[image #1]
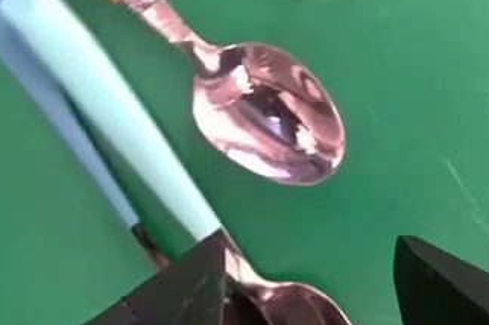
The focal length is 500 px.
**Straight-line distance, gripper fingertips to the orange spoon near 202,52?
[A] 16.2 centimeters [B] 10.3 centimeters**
[B]

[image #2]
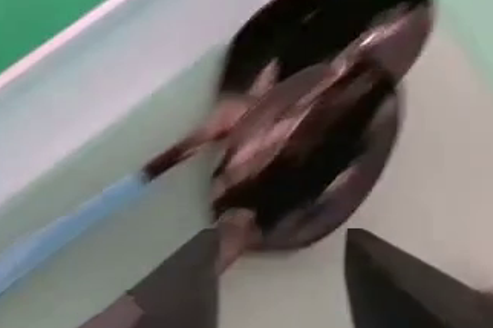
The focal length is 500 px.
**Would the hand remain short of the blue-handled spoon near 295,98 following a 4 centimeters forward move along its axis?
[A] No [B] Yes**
[A]

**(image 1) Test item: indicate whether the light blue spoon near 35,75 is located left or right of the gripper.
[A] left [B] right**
[A]

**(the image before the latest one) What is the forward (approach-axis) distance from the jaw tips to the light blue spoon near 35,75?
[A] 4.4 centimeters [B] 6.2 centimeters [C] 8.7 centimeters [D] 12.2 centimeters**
[C]

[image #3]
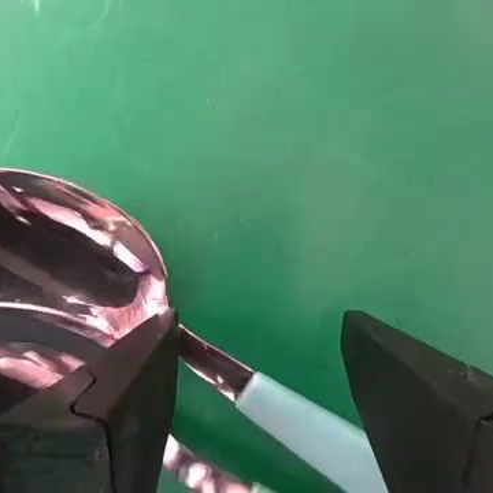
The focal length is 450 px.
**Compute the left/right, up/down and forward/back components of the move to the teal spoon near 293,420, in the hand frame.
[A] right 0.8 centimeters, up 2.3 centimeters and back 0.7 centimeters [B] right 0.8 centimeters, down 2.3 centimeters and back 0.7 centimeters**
[B]

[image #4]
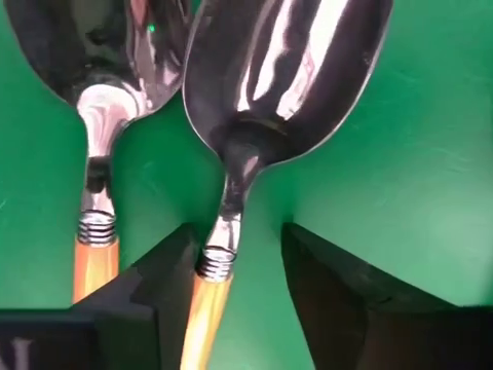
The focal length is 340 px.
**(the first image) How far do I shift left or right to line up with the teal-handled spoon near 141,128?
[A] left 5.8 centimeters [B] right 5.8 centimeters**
[A]

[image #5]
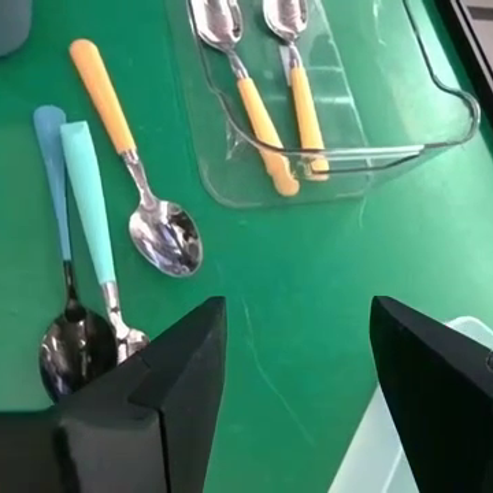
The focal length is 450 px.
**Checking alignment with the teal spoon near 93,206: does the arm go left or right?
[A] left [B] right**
[A]

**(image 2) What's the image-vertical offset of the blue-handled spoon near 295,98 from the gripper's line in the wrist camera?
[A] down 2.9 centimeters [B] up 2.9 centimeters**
[B]

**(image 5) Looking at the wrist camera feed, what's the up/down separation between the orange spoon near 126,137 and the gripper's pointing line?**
up 1.7 centimeters

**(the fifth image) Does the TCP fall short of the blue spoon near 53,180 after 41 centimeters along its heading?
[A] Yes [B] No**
[B]

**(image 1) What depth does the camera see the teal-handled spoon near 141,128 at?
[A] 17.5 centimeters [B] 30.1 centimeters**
[A]

